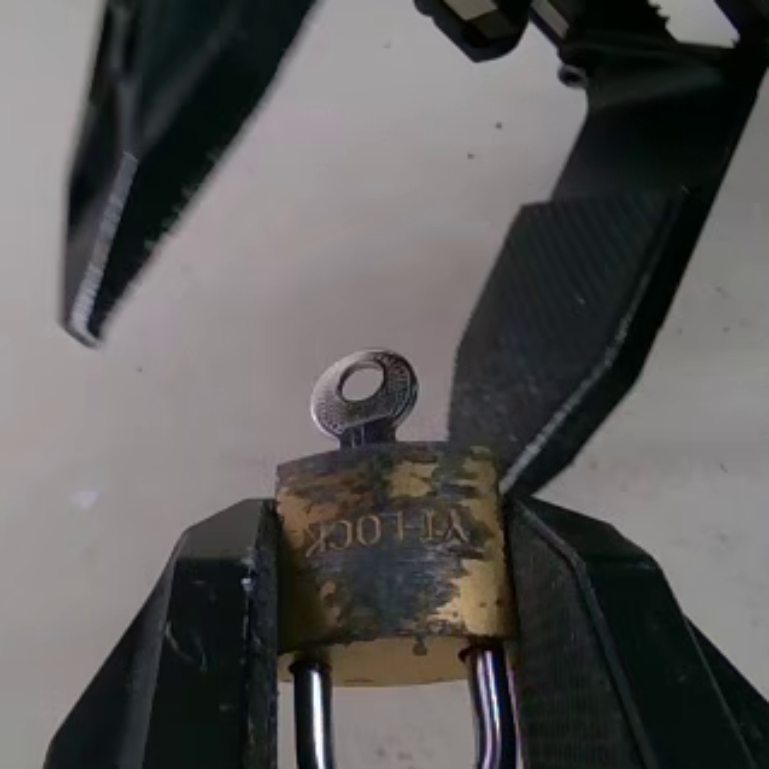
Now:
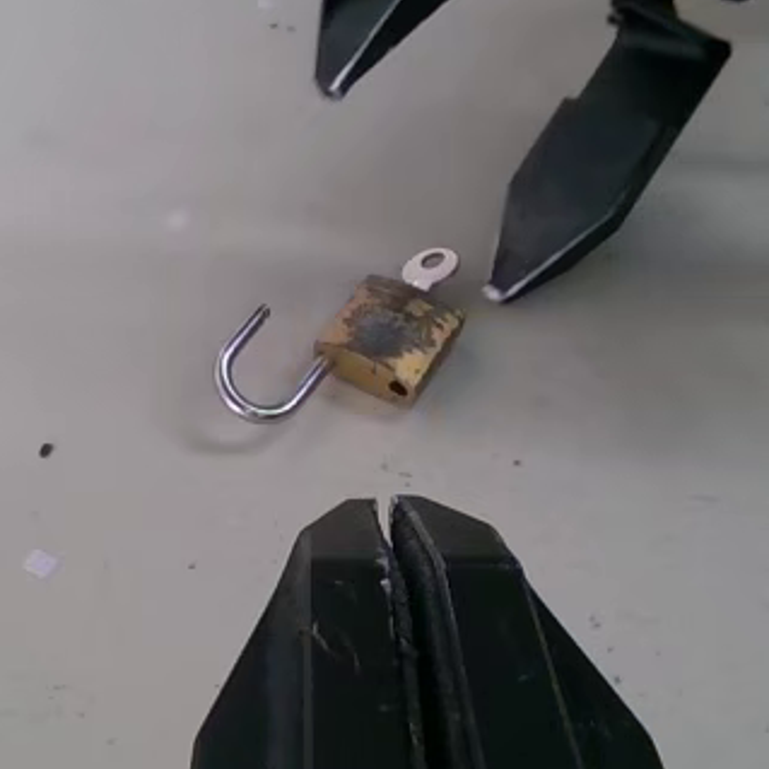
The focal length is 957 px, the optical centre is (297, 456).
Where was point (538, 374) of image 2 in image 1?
hidden
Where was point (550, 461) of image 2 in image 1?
hidden
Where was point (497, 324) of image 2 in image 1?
hidden
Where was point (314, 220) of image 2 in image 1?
[229, 462]
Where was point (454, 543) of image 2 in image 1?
on the gripper
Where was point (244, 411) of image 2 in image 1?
hidden
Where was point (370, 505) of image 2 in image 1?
on the gripper
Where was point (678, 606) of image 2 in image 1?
out of view
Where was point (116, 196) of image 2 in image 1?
[12, 484]
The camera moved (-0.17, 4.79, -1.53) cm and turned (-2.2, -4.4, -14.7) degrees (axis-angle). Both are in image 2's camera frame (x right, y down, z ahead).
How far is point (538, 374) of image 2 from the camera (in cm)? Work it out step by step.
Match in image 1: hidden, so can't triangulate
Depth ≈ 20.2 cm
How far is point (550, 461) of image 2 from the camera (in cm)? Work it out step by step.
Match in image 1: hidden, so can't triangulate
Depth ≈ 19.1 cm
